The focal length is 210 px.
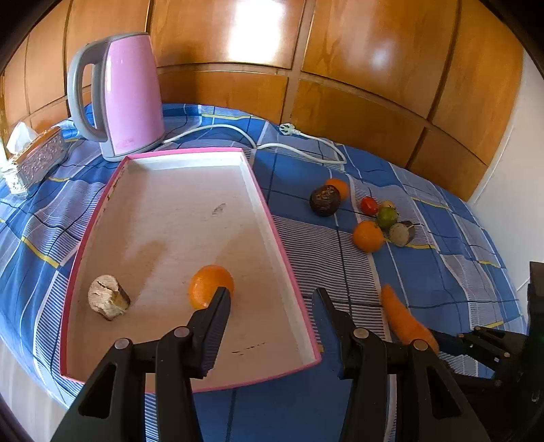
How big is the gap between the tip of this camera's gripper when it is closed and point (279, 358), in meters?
0.06

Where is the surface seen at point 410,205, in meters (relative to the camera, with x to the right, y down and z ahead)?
(0.267, -0.059, 0.328)

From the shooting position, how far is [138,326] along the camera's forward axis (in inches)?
5.09

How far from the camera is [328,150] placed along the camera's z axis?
0.41 meters

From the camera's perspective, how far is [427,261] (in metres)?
0.24

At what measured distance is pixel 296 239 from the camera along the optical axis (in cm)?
22.9

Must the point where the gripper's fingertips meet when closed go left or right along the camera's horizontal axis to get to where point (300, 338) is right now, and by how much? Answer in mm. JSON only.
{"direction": "right", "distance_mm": 23}

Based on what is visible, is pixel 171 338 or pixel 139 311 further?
pixel 139 311

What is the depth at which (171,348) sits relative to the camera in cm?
6.3

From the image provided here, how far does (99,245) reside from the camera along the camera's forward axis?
159 mm

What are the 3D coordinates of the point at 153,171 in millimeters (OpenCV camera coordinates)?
(-174, -97, 266)

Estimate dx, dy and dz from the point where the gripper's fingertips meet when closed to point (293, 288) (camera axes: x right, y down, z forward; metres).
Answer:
(0.018, 0.004, 0.021)

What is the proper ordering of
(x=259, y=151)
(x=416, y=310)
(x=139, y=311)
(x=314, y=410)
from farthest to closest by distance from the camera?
(x=259, y=151) > (x=416, y=310) > (x=139, y=311) > (x=314, y=410)

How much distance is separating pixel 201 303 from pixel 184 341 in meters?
0.07

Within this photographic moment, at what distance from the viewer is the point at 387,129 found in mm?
428

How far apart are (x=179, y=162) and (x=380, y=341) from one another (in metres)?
0.31

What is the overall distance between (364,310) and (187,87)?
56.3 cm

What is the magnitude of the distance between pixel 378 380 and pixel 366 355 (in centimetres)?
1.3

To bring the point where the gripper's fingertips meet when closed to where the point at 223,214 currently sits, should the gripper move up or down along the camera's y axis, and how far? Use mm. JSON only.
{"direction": "up", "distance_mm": 59}

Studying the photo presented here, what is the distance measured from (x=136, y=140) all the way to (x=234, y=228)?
260 mm

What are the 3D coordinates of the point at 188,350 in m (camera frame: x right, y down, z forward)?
(-0.031, 0.044, 0.067)

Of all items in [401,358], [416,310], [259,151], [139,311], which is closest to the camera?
[401,358]

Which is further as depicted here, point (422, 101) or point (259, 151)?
point (422, 101)

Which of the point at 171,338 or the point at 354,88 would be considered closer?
the point at 171,338

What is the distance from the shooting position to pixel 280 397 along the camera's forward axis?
116 millimetres

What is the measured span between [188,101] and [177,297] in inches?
18.97

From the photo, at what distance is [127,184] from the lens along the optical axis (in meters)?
0.23
